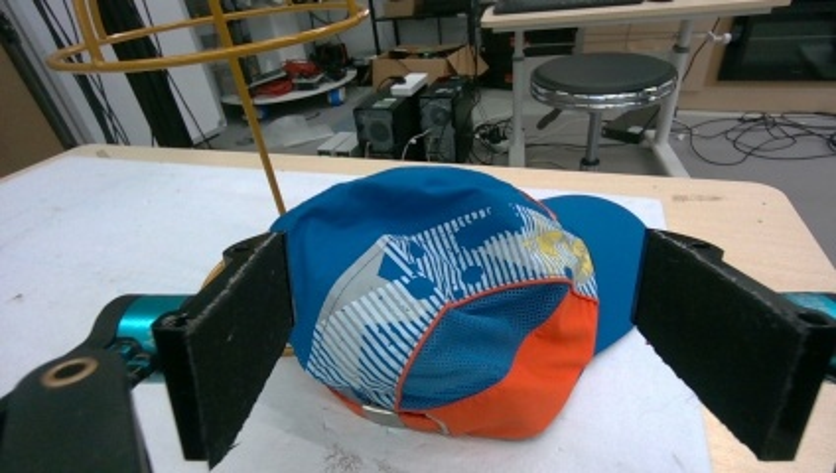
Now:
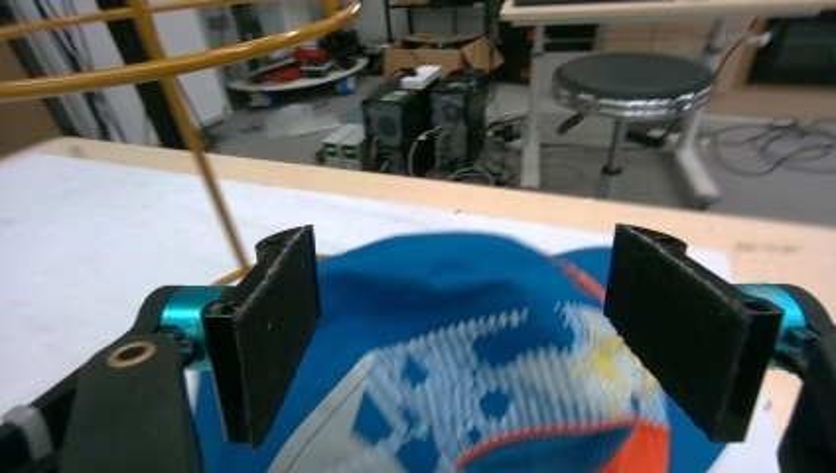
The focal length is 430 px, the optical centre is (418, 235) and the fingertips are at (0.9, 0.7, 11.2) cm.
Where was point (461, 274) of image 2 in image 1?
[445, 185]
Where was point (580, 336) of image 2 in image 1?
[527, 223]
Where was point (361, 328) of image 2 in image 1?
[377, 223]
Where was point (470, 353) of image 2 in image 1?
[453, 242]
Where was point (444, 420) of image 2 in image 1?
[437, 281]
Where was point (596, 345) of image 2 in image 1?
[540, 233]
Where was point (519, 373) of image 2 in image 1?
[487, 251]
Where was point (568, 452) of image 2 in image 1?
[523, 299]
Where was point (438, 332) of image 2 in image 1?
[430, 229]
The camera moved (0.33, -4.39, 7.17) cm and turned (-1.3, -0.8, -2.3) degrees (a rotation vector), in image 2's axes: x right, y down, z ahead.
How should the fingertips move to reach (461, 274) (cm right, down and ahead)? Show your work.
In image 1: (445, 185)
Lens distortion: small
Corrected for the turn = (445, 185) rotated by (1.3, 0.8, 2.3) degrees = (453, 176)
Parallax in y = 176 - 274 = -98 px
Pixels from centre = 176 - 235 = -59 px
Depth = (focal length * move down - pixels from centre * move ahead) / parallax = (430 * (-4.39) - (-59) * 7.17) / (-98) = (-1887.7 - (-423.03)) / (-98) = -1464.67 / (-98) = 14.9 cm
Right of the camera = (x - centre x) * depth / focal length = (461 - 418) * 14.9 / 430 = 1.5 cm
Down from the camera = (y - centre y) * depth / focal length = (274 - 235) * 14.9 / 430 = 1.4 cm
From the fingertips = (right, down, depth) - fingertips = (1.5, 1.4, 14.9) - (0.9, 0.7, 11.2) = (0.6, 0.7, 3.7) cm
Between the fingers? no
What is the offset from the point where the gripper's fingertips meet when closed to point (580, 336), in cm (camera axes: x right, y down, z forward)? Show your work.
In image 1: (527, 223)
Lens distortion: small
Corrected for the turn = (527, 223) rotated by (1.3, 0.8, 2.3) degrees = (534, 218)
Parallax in y = 218 - 336 = -118 px
Pixels from centre = 218 - 235 = -17 px
Depth = (focal length * move down - pixels from centre * move ahead) / parallax = (430 * (-4.39) - (-17) * 7.17) / (-118) = (-1887.7 - (-121.89)) / (-118) = -1765.81 / (-118) = 15.0 cm
Right of the camera = (x - centre x) * depth / focal length = (580 - 418) * 15.0 / 430 = 5.7 cm
Down from the camera = (y - centre y) * depth / focal length = (336 - 235) * 15.0 / 430 = 3.5 cm
From the fingertips = (right, down, depth) - fingertips = (5.7, 3.5, 15.0) - (0.9, 0.7, 11.2) = (4.8, 2.8, 3.8) cm
Between the fingers? no
